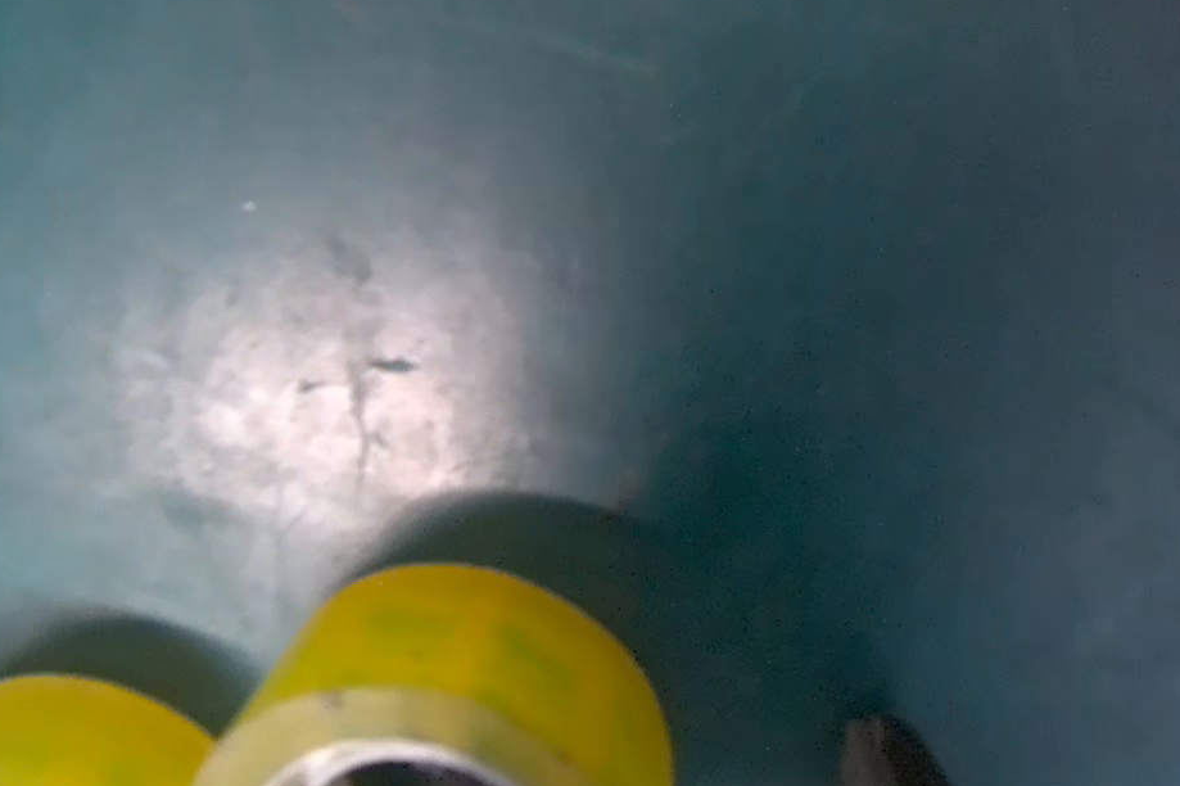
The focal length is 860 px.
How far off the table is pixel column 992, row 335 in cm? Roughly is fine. It's 0 cm up.
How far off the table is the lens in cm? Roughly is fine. It's 8 cm up.
